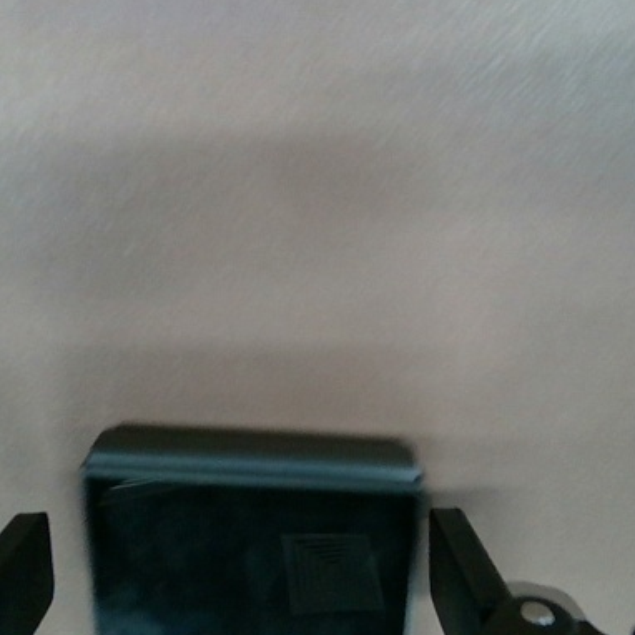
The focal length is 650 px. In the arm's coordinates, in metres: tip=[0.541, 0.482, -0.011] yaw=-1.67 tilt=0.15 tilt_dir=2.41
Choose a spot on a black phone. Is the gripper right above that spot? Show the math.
Black phone: at (255, 569)
Where the gripper would land: (241, 522)
Gap right in the image ~ 0.006 m
Gap up in the image ~ 0.007 m, after correcting for the viewing angle (in raw pixels, the point is below the landing spot)
Image right, in the arm's axes = (cos(yaw), sin(yaw)) = (cos(-1.67), sin(-1.67)) = (-0.099, -0.995)
Image up, in the arm's axes = (-sin(yaw), cos(yaw)) = (0.995, -0.099)
Move = gap right * image right + gap up * image up = 0.006 * (-0.099, -0.995) + 0.007 * (0.995, -0.099) = (0.006, -0.007) m
New position = tip + move = (0.541, 0.482) + (0.006, -0.007) = (0.547, 0.475) m
Distance to move = sqrt(0.006**2 + (-0.007)**2) = 0.009 m
Lined up (within 0.02 m)? 0.009 < 0.02, so yes
